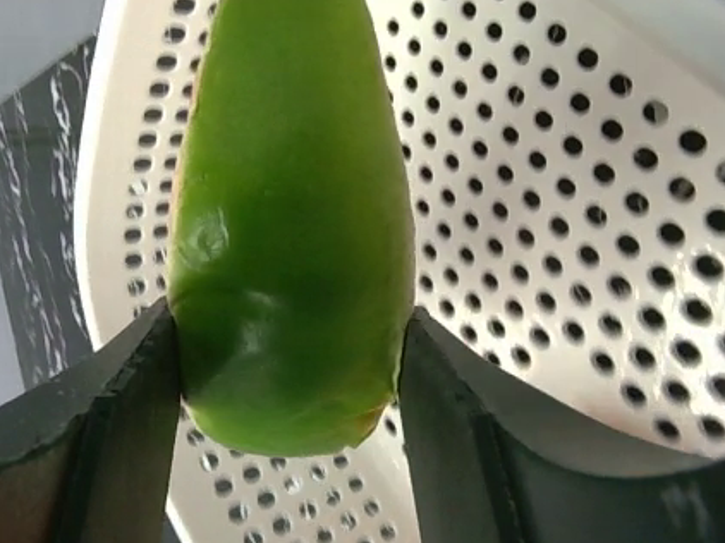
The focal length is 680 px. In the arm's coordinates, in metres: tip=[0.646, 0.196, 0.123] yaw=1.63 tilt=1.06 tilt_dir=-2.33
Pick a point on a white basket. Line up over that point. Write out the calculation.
White basket: pixel (629, 244)
Going straight down, the gripper lands at: (532, 254)
Offset right in the image: about 0.029 m
Offset up in the image: about 0.007 m
Image right, in the arm's axes = (cos(yaw), sin(yaw)) = (cos(1.63), sin(1.63)) = (-0.059, 0.998)
Image up, in the arm's axes = (-sin(yaw), cos(yaw)) = (-0.998, -0.059)
Move = offset right * image right + offset up * image up = 0.029 * (-0.059, 0.998) + 0.007 * (-0.998, -0.059) = (-0.009, 0.029) m
New position = tip + move = (0.646, 0.196) + (-0.009, 0.029) = (0.637, 0.225) m
Length of the move = sqrt((-0.009)^2 + 0.029^2) = 0.030 m
Lined up already (within 0.02 m)? 0.030 >= 0.02, so no
